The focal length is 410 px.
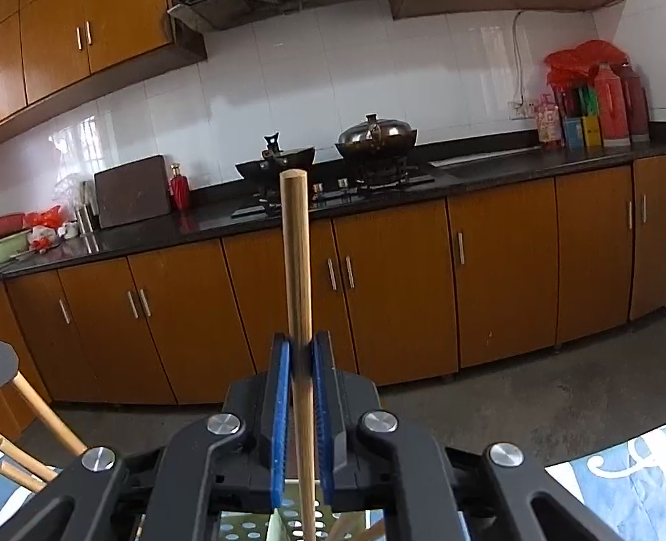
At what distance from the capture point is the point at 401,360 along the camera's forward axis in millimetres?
1429

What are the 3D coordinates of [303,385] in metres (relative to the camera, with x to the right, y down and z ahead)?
(-0.009, 0.035, 0.121)

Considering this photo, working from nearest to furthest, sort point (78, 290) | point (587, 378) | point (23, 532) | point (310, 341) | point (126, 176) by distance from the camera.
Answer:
point (23, 532)
point (310, 341)
point (587, 378)
point (78, 290)
point (126, 176)

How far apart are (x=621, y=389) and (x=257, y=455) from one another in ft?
5.014

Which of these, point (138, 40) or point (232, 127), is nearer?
point (138, 40)

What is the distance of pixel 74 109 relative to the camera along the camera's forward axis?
1.679m

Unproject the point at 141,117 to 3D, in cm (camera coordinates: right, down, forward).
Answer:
(-91.4, -72.8, 169.6)

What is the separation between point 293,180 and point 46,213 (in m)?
2.245

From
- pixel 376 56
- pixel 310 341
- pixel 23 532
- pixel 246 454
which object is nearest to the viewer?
pixel 23 532

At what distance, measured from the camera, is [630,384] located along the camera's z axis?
44.18 inches

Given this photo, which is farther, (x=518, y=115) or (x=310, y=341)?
(x=518, y=115)

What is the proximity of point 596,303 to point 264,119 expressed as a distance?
159.2 cm

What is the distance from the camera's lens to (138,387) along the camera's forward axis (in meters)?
1.504

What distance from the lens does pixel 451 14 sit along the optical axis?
1.510 meters

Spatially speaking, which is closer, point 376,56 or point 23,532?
point 23,532

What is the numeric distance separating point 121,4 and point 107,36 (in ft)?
0.472

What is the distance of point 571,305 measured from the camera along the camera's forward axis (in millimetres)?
1342

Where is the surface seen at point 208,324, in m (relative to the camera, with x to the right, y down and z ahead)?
(-0.438, 0.194, 1.387)

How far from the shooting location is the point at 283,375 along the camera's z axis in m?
0.102

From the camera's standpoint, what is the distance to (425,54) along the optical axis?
5.184 feet

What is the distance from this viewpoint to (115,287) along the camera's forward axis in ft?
4.437

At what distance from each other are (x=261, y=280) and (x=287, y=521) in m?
1.120

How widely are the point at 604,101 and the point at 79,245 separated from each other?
233.3cm
